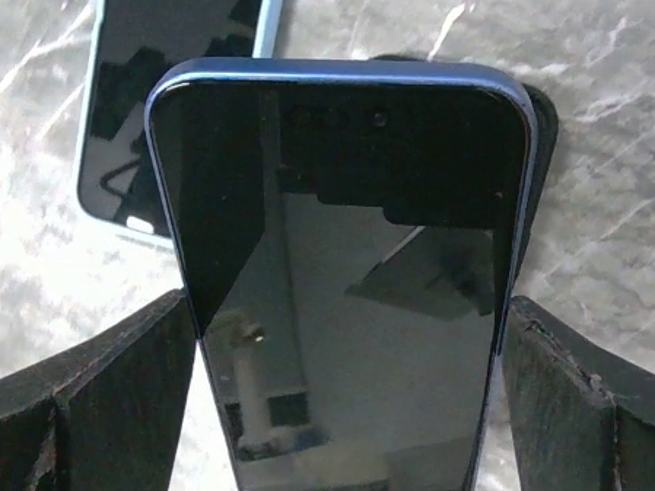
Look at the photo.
- Looking at this photo, what's the depth of the phone at (337,203)? Report lengths in meters. Roughly is fine. Just the number.
= 0.13
- which is nearer, the surface at (527,166) or the surface at (276,445)
= surface at (527,166)
- Pick the farther one: the surface at (552,357) or the surface at (277,197).
= surface at (277,197)
- Depth comparison between the surface at (245,232) and the surface at (3,207): which is farther?
= surface at (3,207)
- What's the depth to the surface at (43,289)? Report lengths in meters. Roughly is fine. Just the number.
= 0.30
- Estimate, in the real 3D scene, the distance from the surface at (552,357) to the surface at (277,197). Report lengths in meters. Roughly is fine. Just the number.
= 0.06
